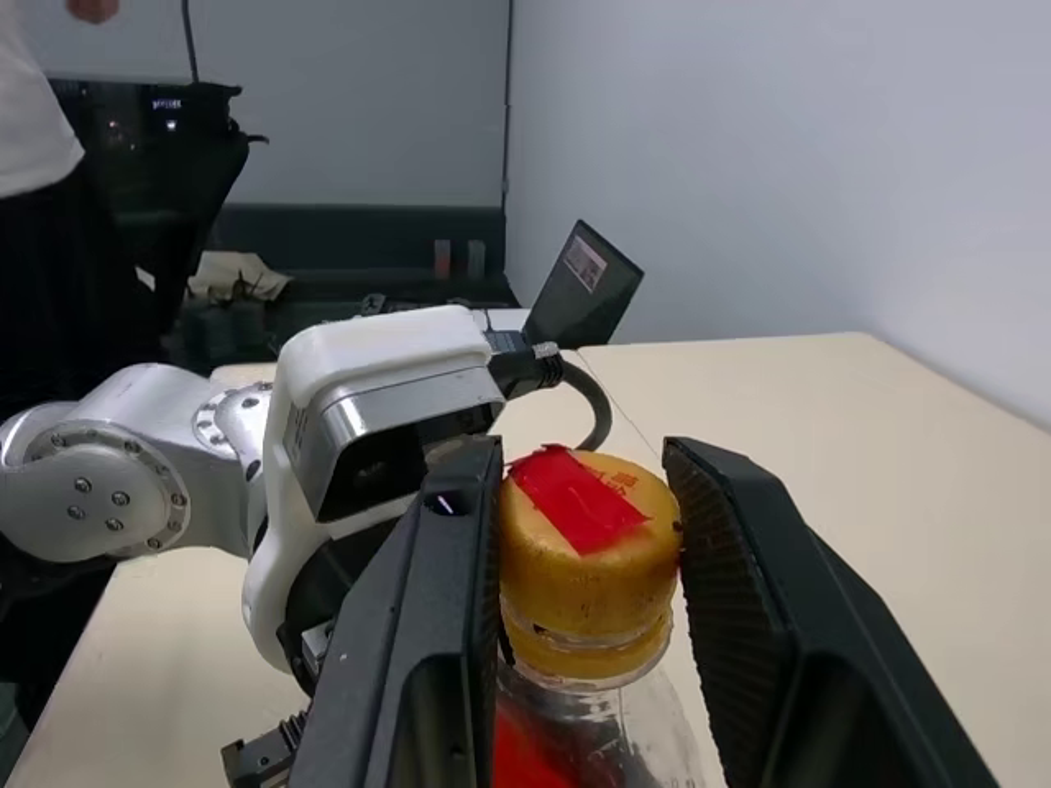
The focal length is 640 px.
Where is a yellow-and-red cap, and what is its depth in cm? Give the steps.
Location: (585, 550)
Endpoints: (591, 453), (591, 678)
Span in pixels = 678 - 453 = 225 px
Physical span ~ 3.2 cm
Depth = focal length * physical span / span in pixels = 640 * 3.2 / 225 = 9.1 cm
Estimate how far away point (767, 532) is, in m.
0.07
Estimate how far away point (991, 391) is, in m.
0.68
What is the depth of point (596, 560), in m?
0.08
